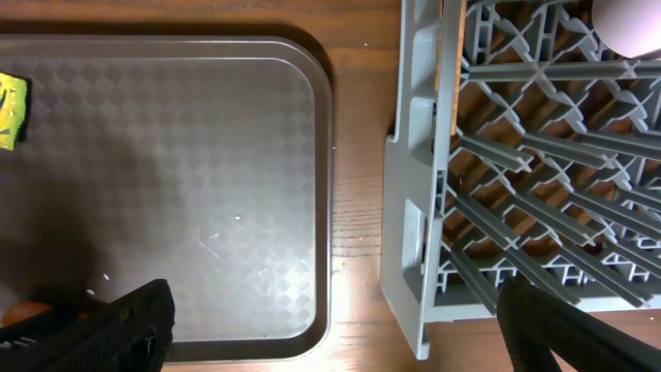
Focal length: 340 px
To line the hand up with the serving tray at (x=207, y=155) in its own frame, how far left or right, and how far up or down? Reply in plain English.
The alignment correction needed for the serving tray at (x=207, y=155) in the end effector's frame is 10.3 cm left and 2.4 cm down.
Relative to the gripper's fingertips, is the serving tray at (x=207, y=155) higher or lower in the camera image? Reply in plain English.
In the camera image, the serving tray at (x=207, y=155) appears higher than the gripper's fingertips.
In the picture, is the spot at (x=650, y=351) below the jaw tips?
Yes.
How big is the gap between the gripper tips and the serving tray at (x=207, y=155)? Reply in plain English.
Measured at the fingertips, my distance to the serving tray at (x=207, y=155) is 22.3 cm.
